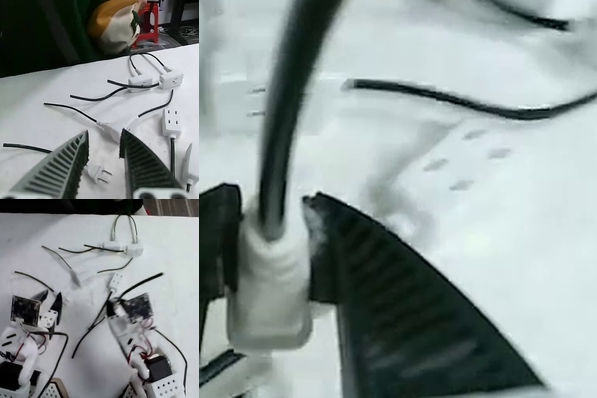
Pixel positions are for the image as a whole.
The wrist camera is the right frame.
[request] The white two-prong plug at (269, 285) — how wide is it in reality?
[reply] 12 millimeters
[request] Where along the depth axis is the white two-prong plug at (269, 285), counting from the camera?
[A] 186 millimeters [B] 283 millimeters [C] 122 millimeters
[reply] [C] 122 millimeters
